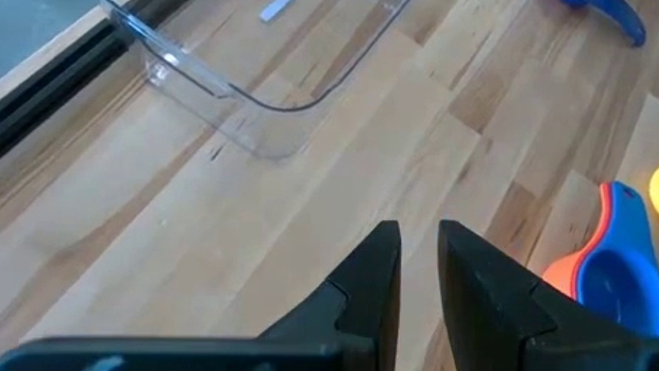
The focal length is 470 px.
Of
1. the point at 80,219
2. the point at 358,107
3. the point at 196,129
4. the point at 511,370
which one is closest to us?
the point at 511,370

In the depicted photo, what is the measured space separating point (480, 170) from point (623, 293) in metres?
0.150

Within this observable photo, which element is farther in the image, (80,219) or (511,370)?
(80,219)

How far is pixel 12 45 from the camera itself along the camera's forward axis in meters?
1.310

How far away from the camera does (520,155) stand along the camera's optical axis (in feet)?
1.355

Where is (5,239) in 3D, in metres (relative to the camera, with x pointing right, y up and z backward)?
(-0.209, -0.035, -0.328)

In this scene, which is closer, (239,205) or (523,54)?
(239,205)

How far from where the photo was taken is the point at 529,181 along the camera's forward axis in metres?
0.406

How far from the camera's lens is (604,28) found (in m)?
0.486

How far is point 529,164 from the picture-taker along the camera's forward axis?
0.411m

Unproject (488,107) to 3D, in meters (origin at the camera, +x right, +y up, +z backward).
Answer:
(0.150, 0.073, -0.425)

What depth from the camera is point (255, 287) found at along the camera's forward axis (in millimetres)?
342

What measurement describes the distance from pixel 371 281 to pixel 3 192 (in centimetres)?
34.5

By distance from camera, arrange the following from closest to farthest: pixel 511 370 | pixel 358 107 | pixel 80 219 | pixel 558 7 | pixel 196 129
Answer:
pixel 511 370 → pixel 80 219 → pixel 196 129 → pixel 358 107 → pixel 558 7

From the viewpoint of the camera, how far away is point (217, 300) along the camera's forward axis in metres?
0.336

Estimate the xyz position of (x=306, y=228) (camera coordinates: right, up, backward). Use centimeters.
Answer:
(-1.6, -3.2, -36.1)

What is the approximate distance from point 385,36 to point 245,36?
127mm

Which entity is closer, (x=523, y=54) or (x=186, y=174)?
(x=186, y=174)

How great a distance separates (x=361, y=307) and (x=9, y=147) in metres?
0.361

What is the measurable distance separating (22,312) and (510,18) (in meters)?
0.480

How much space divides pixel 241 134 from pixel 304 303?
0.321 meters

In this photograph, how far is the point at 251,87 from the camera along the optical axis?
39.1cm

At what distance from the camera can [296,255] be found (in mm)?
354
